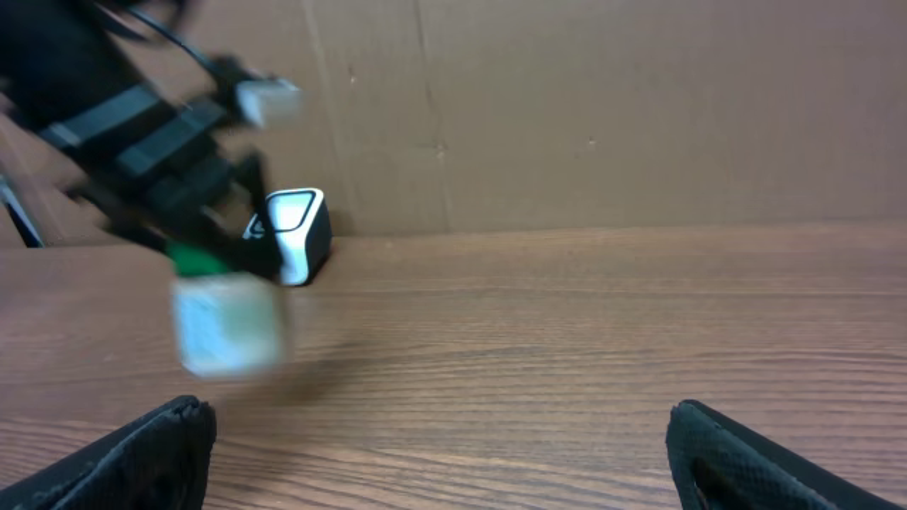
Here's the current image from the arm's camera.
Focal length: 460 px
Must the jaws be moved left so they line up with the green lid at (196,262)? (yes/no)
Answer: Yes.
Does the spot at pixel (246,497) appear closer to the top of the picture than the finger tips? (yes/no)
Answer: No.
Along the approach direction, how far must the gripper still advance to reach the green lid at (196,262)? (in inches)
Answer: 7.0 inches more.
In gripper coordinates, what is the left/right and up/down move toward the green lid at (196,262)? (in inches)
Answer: The gripper should go 6.1 inches left and 2.0 inches down.
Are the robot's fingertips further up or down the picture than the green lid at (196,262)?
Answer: In the picture, the robot's fingertips appear further down.
